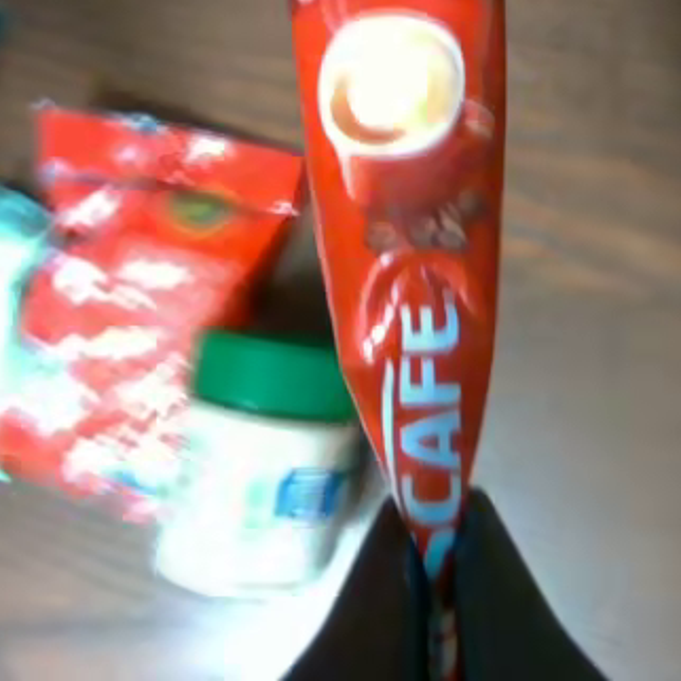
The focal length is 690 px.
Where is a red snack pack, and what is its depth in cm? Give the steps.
Location: (170, 195)
Opposite edges: (92, 494), (174, 128)
Size in the image = sqrt((174 - 92)**2 + (494 - 128)**2) = 375 px
Real size ~ 15.5 cm
Distance from the camera = focal length * real size / size in the image = 690 * 15.5 / 375 = 28.5 cm
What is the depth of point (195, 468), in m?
0.23
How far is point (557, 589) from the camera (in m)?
0.27
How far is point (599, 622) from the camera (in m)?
0.27
